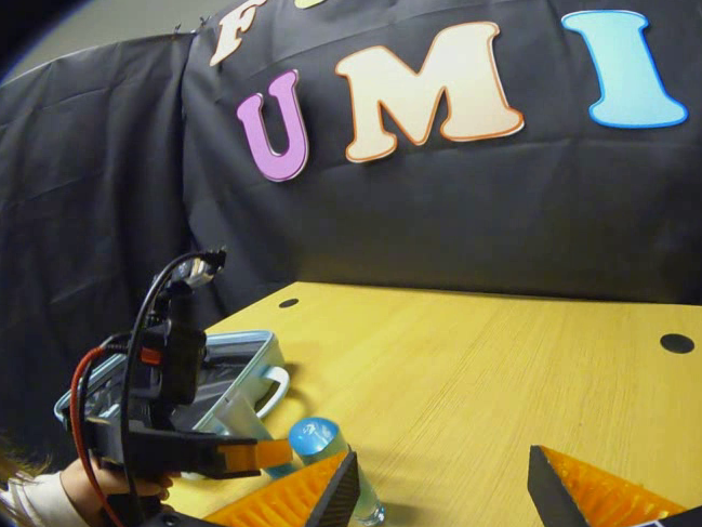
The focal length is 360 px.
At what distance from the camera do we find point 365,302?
0.78 m

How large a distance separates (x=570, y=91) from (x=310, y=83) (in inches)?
22.87

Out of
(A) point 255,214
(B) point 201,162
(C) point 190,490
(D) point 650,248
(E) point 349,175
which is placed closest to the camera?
(C) point 190,490

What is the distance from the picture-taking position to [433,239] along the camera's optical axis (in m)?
0.69

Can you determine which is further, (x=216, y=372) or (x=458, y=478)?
(x=216, y=372)

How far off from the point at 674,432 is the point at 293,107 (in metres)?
0.98

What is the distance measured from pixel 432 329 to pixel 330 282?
0.42m

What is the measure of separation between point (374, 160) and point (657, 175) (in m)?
0.54

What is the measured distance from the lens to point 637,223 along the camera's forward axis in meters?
0.42

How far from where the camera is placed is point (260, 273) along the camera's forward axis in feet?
3.70

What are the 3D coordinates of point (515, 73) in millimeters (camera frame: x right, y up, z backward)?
(253, 398, -477)

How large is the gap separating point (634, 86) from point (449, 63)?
0.34 m

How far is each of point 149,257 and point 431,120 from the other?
1.20 metres

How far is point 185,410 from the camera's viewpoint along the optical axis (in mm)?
502

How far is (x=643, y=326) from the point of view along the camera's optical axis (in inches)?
15.26

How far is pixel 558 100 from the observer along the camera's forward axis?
446 mm

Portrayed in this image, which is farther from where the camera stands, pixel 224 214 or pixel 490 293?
pixel 224 214

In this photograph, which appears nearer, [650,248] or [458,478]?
[458,478]

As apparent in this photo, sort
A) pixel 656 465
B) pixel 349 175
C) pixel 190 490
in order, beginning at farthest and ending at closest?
pixel 349 175
pixel 190 490
pixel 656 465

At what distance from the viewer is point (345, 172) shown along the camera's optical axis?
76.7 centimetres

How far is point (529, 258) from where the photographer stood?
0.57 m

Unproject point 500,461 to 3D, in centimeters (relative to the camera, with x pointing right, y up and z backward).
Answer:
(13.9, -22.3, -26.9)

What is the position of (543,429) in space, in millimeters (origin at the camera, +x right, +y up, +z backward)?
(199, -200, -289)
